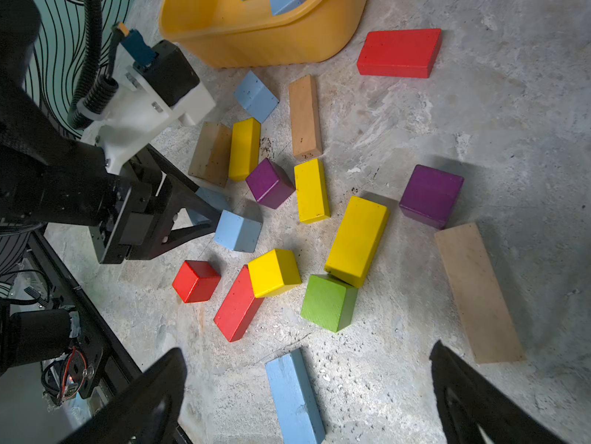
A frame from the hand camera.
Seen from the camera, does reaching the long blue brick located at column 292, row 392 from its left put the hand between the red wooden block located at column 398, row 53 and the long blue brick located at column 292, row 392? no
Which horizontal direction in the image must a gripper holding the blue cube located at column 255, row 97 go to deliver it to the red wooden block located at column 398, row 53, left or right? right
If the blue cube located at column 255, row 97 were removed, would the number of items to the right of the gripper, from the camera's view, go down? no
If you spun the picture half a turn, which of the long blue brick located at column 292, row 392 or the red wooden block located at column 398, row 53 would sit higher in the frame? the long blue brick
